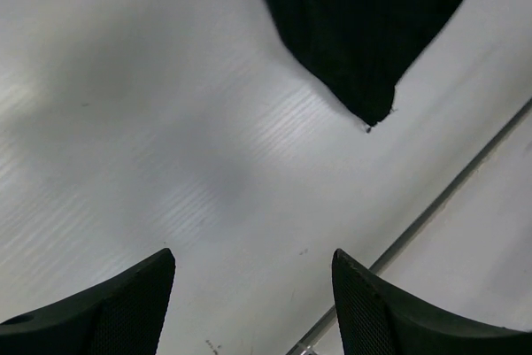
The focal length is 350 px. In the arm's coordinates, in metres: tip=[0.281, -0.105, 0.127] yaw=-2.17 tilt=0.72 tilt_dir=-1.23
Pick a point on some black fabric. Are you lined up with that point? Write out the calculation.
Black fabric: at (358, 44)
Going straight down, the gripper lands at: (180, 191)
Offset right in the image ≈ 0.149 m
Offset up in the image ≈ 0.106 m
Image right, in the arm's axes = (cos(yaw), sin(yaw)) = (cos(-2.17), sin(-2.17)) = (-0.564, -0.826)
Image up, in the arm's axes = (-sin(yaw), cos(yaw)) = (0.826, -0.564)
Move = offset right × image right + offset up × image up = 0.149 × (-0.564, -0.826) + 0.106 × (0.826, -0.564) = (0.004, -0.183) m
New position = tip + move = (0.281, -0.105) + (0.004, -0.183) = (0.285, -0.288) m
Length of the move = √(0.004² + (-0.183)²) = 0.183 m
Lined up (within 0.02 m)? 0.183 ≥ 0.02, so no
